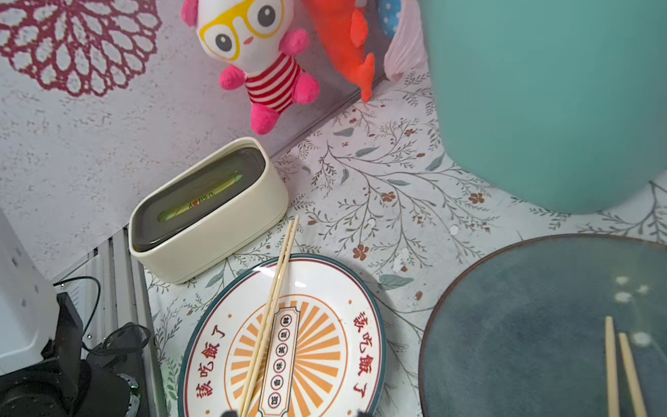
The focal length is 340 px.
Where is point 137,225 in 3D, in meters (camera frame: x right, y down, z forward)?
(-0.251, 0.020, 0.409)

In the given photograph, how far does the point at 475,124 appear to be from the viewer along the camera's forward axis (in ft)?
1.070

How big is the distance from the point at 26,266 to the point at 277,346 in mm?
211

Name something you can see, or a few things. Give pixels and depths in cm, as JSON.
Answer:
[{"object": "dark plate", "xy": [526, 364], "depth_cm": 24.7}]

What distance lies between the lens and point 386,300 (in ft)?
1.050

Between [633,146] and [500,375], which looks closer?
[500,375]

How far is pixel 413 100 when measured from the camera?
51.1 cm

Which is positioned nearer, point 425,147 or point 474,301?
point 474,301

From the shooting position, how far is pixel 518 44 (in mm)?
246

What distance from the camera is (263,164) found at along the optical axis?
1.388 feet

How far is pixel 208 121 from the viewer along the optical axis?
1.808 feet

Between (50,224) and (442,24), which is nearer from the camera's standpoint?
(442,24)

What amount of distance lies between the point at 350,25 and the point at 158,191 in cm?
33.9

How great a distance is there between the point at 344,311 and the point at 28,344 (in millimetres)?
246

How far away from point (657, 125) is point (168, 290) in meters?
0.482

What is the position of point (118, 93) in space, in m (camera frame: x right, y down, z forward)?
(-0.305, -0.151, 0.466)

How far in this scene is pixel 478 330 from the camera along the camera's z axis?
0.264 metres

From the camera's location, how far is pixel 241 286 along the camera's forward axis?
14.26 inches
